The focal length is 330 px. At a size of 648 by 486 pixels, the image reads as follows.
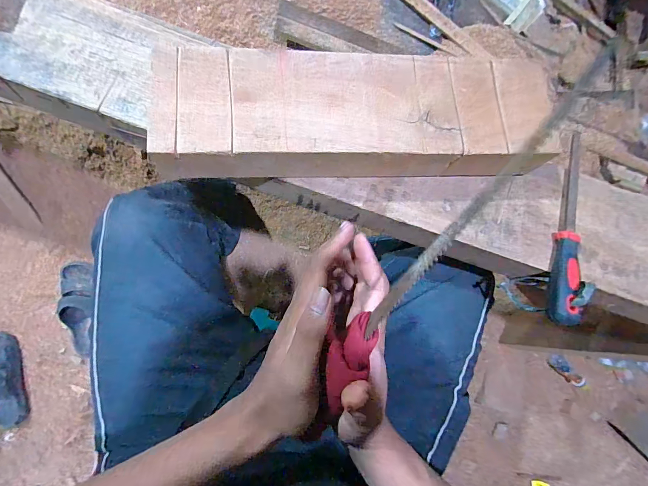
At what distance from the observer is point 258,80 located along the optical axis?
13.06 inches

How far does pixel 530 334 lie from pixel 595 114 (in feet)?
2.512

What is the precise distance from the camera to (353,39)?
0.811 metres

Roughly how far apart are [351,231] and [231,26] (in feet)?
2.418

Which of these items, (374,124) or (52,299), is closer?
(374,124)

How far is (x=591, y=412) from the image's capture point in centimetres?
109.6

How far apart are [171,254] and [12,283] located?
0.893 meters

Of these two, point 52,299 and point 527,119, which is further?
point 52,299

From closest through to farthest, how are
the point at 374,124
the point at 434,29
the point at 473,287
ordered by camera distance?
the point at 374,124 < the point at 473,287 < the point at 434,29

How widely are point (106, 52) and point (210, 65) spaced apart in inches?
6.29

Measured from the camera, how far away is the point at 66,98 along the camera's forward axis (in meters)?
0.370

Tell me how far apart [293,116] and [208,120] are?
8.2 centimetres

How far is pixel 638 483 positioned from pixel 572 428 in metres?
0.259

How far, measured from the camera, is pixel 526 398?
1.105 metres

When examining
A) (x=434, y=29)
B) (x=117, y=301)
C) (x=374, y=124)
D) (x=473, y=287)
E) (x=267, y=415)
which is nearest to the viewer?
(x=267, y=415)

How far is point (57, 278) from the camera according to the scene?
1.006 m

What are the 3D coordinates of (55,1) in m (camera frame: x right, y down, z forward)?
(-0.313, -0.283, 0.387)

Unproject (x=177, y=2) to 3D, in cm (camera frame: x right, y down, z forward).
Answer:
(-32.7, -53.6, 73.9)

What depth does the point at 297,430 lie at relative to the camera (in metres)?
0.226

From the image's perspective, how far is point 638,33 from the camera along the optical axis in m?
1.162

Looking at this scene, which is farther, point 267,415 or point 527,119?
point 527,119

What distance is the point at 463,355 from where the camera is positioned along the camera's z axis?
1.495 feet

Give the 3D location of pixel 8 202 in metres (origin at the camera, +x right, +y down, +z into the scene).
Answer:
(-0.900, -0.115, 0.947)
